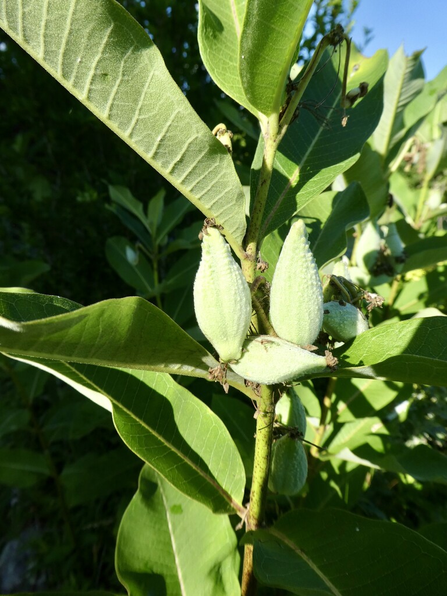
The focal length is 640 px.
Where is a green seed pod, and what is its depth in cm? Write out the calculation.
Pixel: (221, 297)
Edge pixels: (212, 227), (230, 358)
Span in pixels = √((230 - 212)² + (358 - 227)²) = 132 px
Real span ≈ 6.4 cm
Depth = focal length · real span / span in pixels = 640 · 6.4 / 132 = 31.0 cm
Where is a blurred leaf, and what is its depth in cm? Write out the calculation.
Pixel: (320, 139)
Edge pixels: (261, 237), (380, 51)
Span in pixels = √((380 - 261)² + (237 - 51)²) = 221 px
Real span ≈ 13.9 cm
Depth = focal length · real span / span in pixels = 640 · 13.9 / 221 = 40.3 cm
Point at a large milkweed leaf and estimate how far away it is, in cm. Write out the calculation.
Pixel: (164, 429)
Edge pixels: (17, 358), (242, 490)
Span in pixels = √((242 - 17)² + (490 - 358)²) = 261 px
Real span ≈ 16.0 cm
Depth = focal length · real span / span in pixels = 640 · 16.0 / 261 = 39.2 cm
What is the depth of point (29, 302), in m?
0.323
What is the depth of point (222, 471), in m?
0.406
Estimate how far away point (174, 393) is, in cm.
40.2
